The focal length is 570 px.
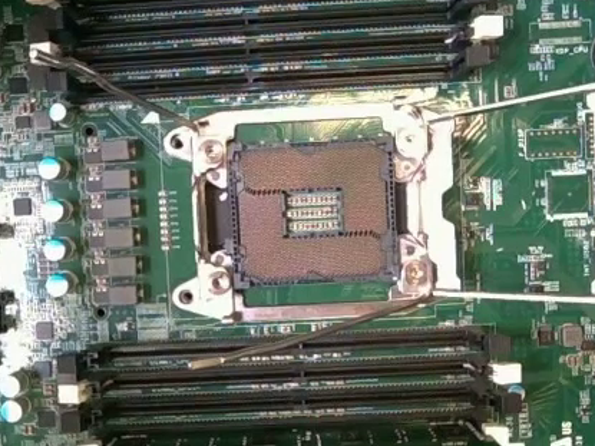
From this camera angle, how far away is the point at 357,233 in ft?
0.67

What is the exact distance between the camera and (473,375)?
0.20 meters

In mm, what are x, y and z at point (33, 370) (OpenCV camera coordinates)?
(-99, 55, 202)

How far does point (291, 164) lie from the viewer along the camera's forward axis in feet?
0.67

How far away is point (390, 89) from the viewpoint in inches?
8.15

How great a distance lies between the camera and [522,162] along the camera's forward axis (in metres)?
0.21

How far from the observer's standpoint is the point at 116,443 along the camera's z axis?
0.19 metres

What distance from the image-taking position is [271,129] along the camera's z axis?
8.09 inches

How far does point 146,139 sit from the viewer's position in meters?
0.20

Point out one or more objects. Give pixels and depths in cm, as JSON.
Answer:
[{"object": "square silver CPU socket", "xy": [307, 212], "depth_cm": 20.5}]

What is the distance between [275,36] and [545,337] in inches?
5.72

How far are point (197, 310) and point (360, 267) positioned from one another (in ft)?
0.20

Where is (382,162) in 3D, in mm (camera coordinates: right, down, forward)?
(30, -21, 205)

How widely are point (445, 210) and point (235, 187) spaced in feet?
0.24

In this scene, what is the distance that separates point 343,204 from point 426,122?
41mm
